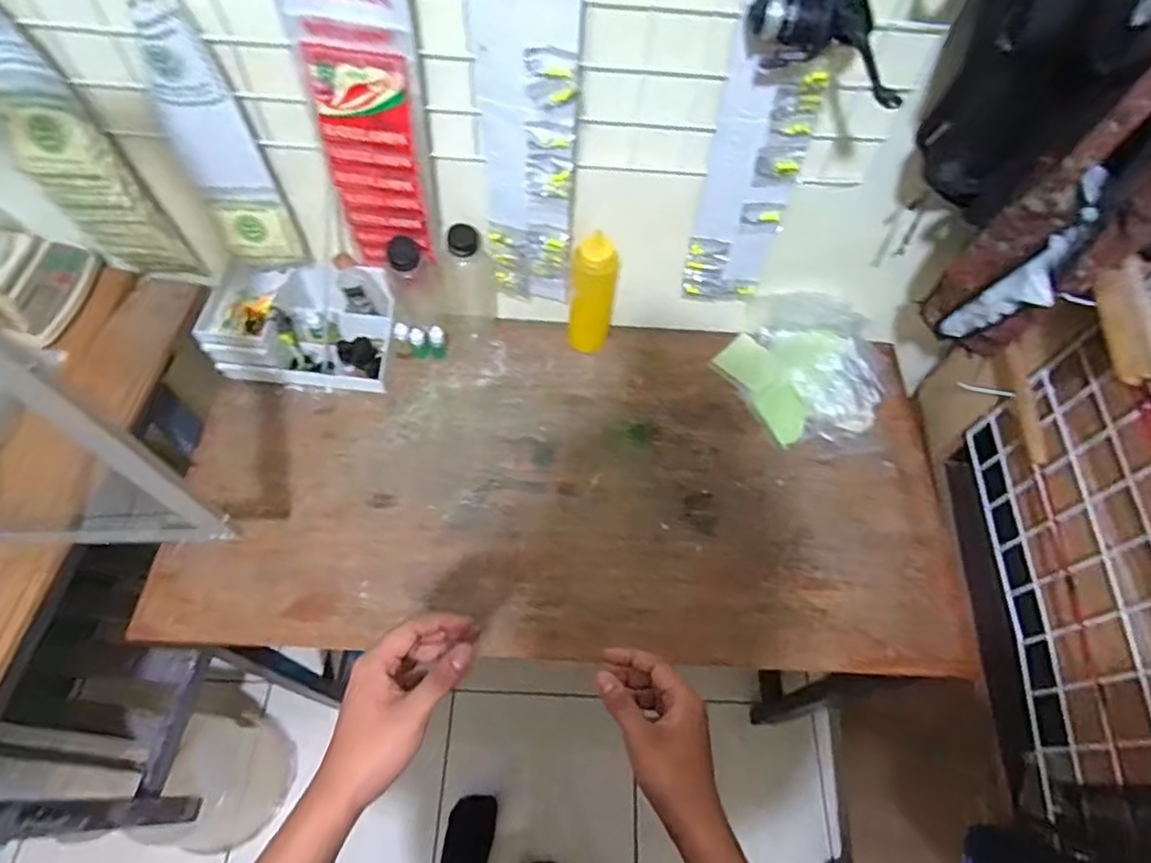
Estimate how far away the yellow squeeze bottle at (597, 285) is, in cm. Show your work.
Edges: (599, 230), (587, 354)
True size ≈ 16.8 cm
Size in pixels = √((599 − 587)² + (354 − 230)²) = 125 px
Focal length ≈ 640 px
Distance from the camera = focal length × true size / size in pixels = 640 × 16.8 / 125 = 86.0 cm
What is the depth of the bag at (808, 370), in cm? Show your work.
Edges: (712, 364), (879, 364)
True size ≈ 23.2 cm
Size in pixels = 879 − 712 = 167 px
Distance from the camera = focal length × true size / size in pixels = 640 × 23.2 / 167 = 88.9 cm
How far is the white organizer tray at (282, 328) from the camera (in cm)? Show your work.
Edges: (198, 316), (392, 333)
True size ≈ 26.8 cm
Size in pixels = √((392 − 198)² + (333 − 316)²) = 195 px
Distance from the camera = focal length × true size / size in pixels = 640 × 26.8 / 195 = 88.0 cm
